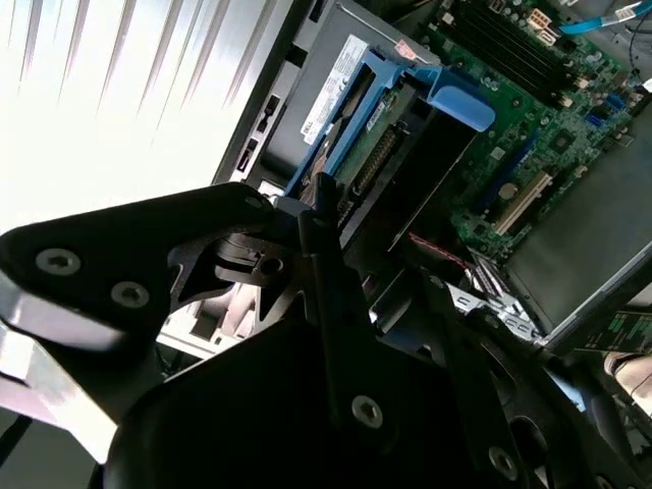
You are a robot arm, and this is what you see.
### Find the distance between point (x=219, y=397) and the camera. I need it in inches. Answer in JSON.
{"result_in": 2.5}

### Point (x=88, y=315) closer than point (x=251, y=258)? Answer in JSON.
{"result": true}

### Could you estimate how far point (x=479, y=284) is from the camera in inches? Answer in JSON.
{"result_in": 15.4}

